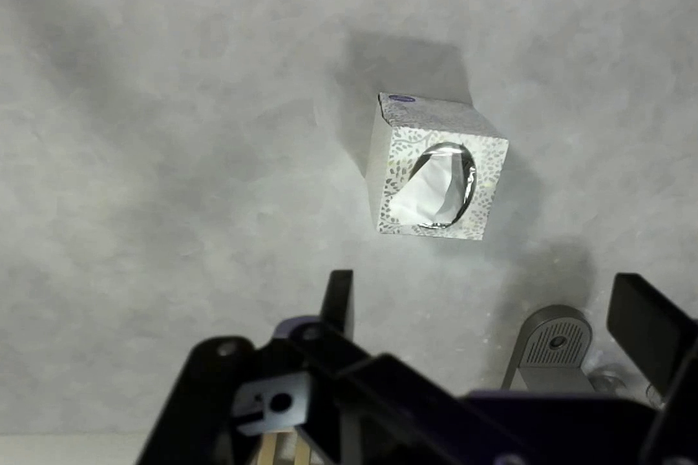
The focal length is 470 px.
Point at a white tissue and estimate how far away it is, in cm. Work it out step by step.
Pixel: (426, 202)
Edge pixels: (426, 161), (428, 223)
Span in pixels = sqrt((428 - 426)^2 + (223 - 161)^2) = 62 px
Real span: about 5.7 cm
Distance from the camera = focal length * real span / span in pixels = 470 * 5.7 / 62 = 43.2 cm
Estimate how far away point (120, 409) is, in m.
0.723
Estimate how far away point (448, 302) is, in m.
0.701
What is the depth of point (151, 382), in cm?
70.3
